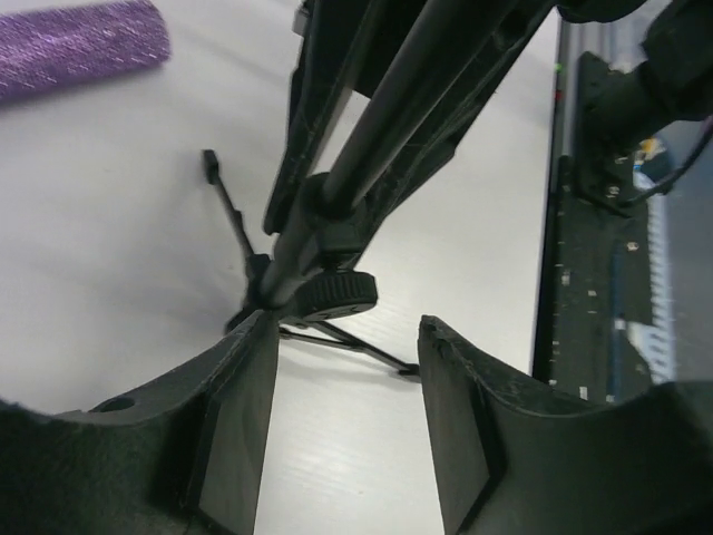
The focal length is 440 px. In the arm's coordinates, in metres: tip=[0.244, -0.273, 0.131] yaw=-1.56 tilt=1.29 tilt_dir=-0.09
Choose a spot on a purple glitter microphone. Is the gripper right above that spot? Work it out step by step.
Purple glitter microphone: at (52, 49)
Spot straight below the gripper: (347, 323)
Gap right in the picture: about -0.141 m
Gap up in the picture: about 0.161 m
Picture right, in the arm's axes = (cos(yaw), sin(yaw)) = (cos(-1.56), sin(-1.56)) = (0.011, -1.000)
Picture up, in the arm's axes = (-sin(yaw), cos(yaw)) = (1.000, 0.011)
Move = gap right * picture right + gap up * picture up = -0.141 * (0.011, -1.000) + 0.161 * (1.000, 0.011) = (0.159, 0.143) m
Goal = tip + move = (0.244, -0.273) + (0.159, 0.143) = (0.403, -0.130) m
Distance to move = sqrt(0.159^2 + 0.143^2) = 0.214 m
Lined up (within 0.02 m)? 0.214 >= 0.02, so no
